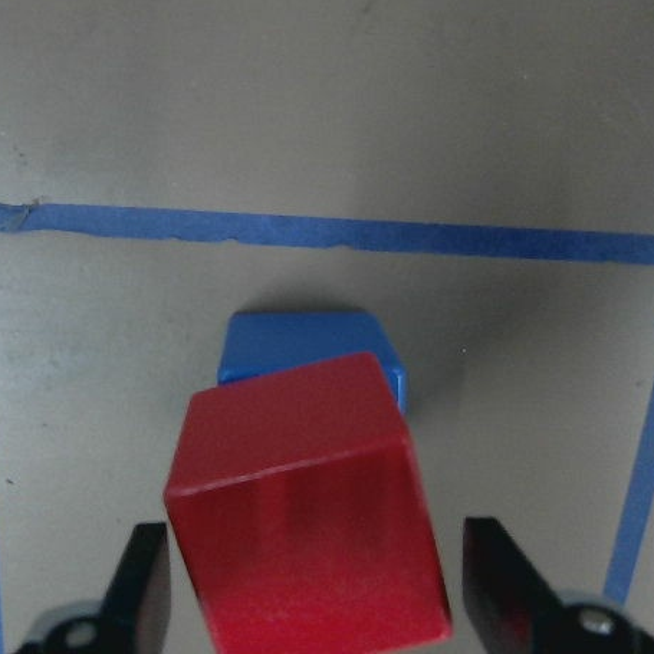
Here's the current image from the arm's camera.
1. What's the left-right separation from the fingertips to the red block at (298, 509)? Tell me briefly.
Estimate: 0.5cm to the left.
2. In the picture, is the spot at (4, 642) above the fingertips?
No.
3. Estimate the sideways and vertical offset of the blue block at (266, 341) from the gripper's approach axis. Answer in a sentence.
Move the gripper 1.2cm to the left and 4.6cm up.
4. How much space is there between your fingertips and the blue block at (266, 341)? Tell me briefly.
Close to 6.0cm.
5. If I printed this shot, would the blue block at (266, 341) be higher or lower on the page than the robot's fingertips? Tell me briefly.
The blue block at (266, 341) is higher in the shot.
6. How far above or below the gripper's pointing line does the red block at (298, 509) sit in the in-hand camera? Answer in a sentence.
Offset is 2.2cm up.
